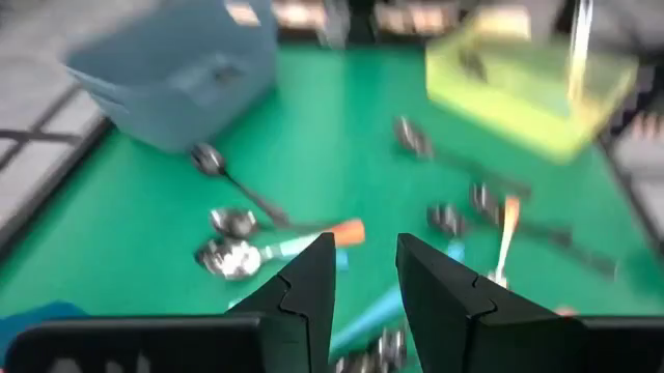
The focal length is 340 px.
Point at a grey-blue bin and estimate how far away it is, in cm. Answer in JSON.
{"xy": [171, 74], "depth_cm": 55.6}
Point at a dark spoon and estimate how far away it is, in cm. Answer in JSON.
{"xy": [209, 160], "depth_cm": 43.9}
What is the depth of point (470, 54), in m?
0.592
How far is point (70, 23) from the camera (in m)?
2.462
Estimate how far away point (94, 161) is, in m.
0.460
